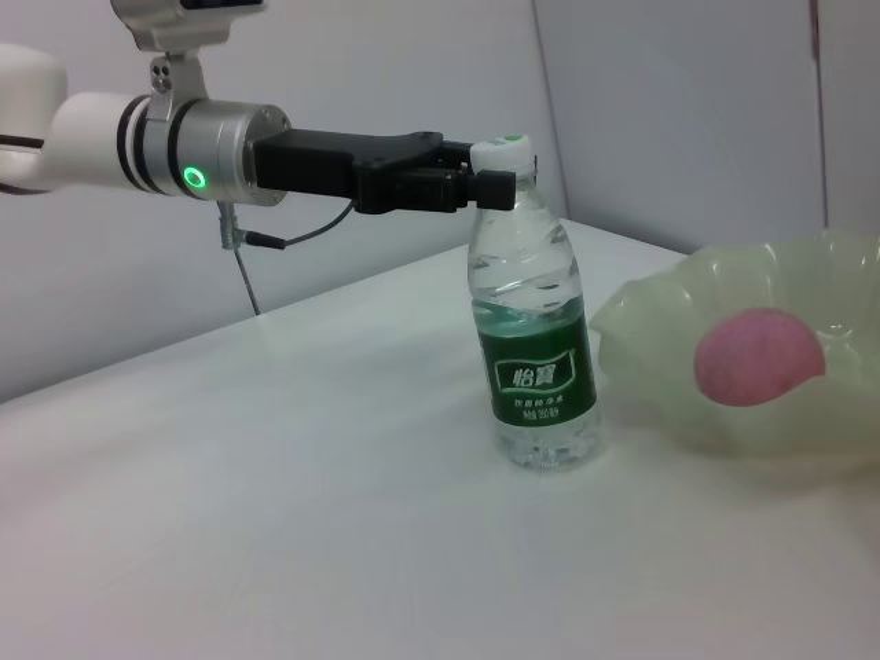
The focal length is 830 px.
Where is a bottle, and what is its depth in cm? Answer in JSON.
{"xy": [536, 345], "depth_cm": 42.6}
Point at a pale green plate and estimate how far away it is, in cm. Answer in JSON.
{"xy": [660, 358], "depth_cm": 52.3}
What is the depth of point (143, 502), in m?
0.54
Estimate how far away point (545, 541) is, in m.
0.41
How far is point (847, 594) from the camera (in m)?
0.34
